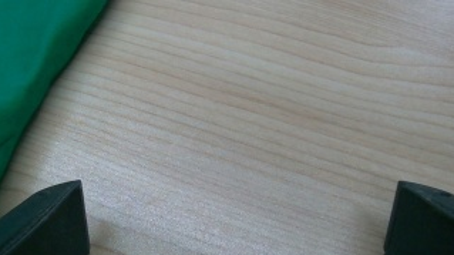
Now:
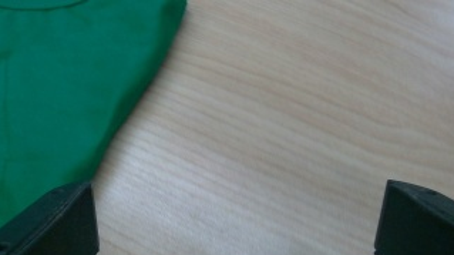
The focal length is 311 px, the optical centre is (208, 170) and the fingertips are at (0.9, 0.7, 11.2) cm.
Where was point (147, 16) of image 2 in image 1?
out of view
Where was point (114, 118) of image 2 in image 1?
[49, 58]
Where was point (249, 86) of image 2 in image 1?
[213, 19]
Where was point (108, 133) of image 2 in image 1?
[43, 74]
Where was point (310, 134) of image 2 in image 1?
[288, 62]
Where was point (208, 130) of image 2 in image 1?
[167, 68]
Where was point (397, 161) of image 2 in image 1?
[392, 81]
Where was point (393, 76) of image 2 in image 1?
out of view
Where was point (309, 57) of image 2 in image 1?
out of view
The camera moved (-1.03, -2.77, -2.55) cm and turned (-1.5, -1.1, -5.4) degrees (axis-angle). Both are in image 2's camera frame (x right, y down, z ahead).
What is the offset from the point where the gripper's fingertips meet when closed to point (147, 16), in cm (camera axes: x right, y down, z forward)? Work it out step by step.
In image 1: out of view, so can't triangulate
Depth ≈ 18.2 cm
Right of the camera = (x - centre x) · depth / focal length = (147 - 208) · 18.2 / 311 = -3.6 cm
Down from the camera = (y - centre y) · depth / focal length = (16 - 170) · 18.2 / 311 = -9.0 cm
Offset = (right, down, depth) - fingertips = (-3.6, -9.0, 18.2) - (0.9, 0.7, 11.2) = (-4.5, -9.7, 7.0) cm
Between the fingers? no
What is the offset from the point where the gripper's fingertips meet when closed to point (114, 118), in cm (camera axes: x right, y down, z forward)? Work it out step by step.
In image 1: (49, 58)
Lens distortion: small
Corrected for the turn = (49, 58) rotated by (1.5, 1.1, 5.4) degrees = (66, 36)
Parallax in y = 36 - 118 = -82 px
Pixels from centre = 36 - 170 = -134 px
Depth = (focal length · move down - pixels from centre · move ahead) / parallax = (311 · (-2.77) - (-134) · (-2.55)) / (-82) = (-861.47 - 341.7) / (-82) = -1203.17 / (-82) = 14.7 cm
Right of the camera = (x - centre x) · depth / focal length = (114 - 208) · 14.7 / 311 = -4.4 cm
Down from the camera = (y - centre y) · depth / focal length = (118 - 170) · 14.7 / 311 = -2.5 cm
Offset = (right, down, depth) - fingertips = (-4.4, -2.5, 14.7) - (0.9, 0.7, 11.2) = (-5.3, -3.2, 3.5) cm
Between the fingers? no
